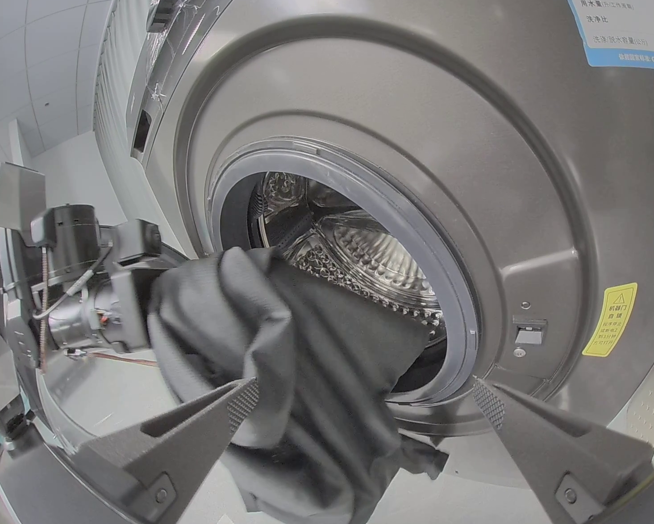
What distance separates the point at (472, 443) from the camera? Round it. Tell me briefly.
Estimated at 21cm.

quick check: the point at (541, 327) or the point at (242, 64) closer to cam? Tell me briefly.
The point at (541, 327), by the look of it.

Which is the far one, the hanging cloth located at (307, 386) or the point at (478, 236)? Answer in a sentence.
I think the hanging cloth located at (307, 386).

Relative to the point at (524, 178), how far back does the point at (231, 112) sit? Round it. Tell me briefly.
Roughly 9cm farther from the camera.

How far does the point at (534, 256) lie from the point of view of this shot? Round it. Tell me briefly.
9cm, roughly.

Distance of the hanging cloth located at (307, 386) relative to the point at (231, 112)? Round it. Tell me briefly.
Straight line: 21cm.

